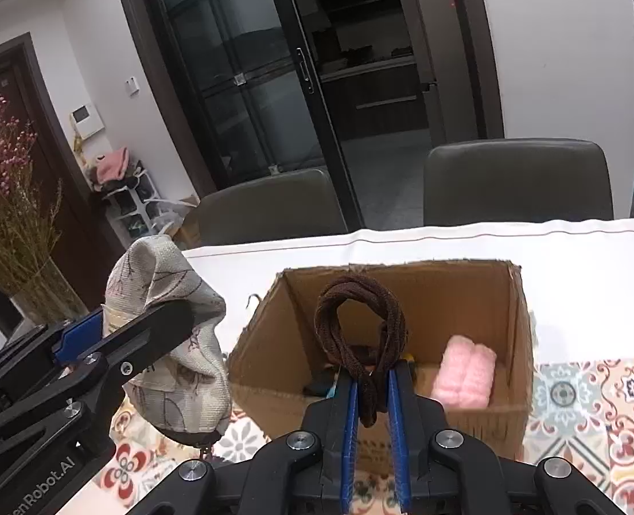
- the spot at x=341, y=72 z-depth: 2998 mm
- the spot at x=442, y=174 depth value: 622 mm
- proximity winner the spot at x=193, y=1 vs the spot at x=80, y=401: the spot at x=80, y=401
- d(the spot at x=442, y=174, the spot at x=193, y=1): 1549 mm
